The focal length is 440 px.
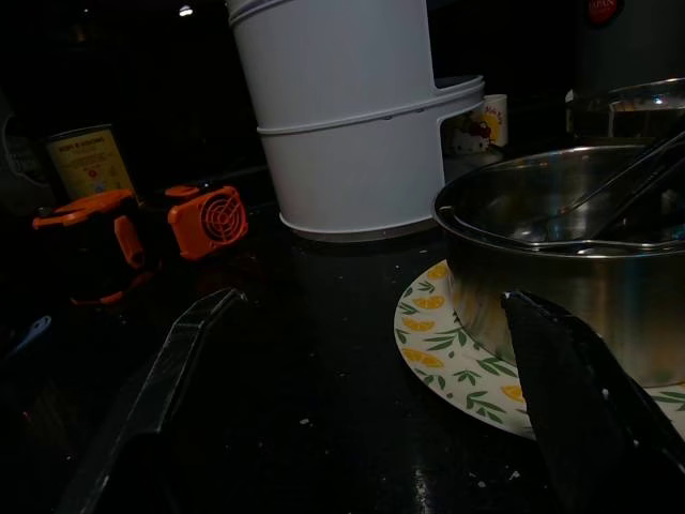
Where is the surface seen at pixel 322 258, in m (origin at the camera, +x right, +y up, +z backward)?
(-0.021, -0.006, -0.389)

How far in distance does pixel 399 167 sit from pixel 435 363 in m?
0.202

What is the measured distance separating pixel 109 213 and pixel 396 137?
0.857ft

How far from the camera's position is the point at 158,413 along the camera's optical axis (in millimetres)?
64

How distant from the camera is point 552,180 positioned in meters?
0.263

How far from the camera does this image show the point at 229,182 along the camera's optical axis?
58.0 cm

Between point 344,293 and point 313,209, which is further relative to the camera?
point 313,209

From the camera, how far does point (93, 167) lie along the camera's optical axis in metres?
0.473

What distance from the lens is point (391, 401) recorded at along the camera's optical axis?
0.209m

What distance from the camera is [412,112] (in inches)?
14.10

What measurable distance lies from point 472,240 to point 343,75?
0.218m

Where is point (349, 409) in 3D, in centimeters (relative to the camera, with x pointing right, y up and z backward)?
(0.2, -7.5, -21.0)

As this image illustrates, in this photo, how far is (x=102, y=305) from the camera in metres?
0.390

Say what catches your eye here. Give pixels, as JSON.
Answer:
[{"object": "pot", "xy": [577, 251]}]

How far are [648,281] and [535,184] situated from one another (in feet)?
0.420

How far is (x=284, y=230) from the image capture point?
48.1 cm

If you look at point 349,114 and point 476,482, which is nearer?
point 476,482

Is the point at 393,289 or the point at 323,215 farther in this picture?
the point at 323,215
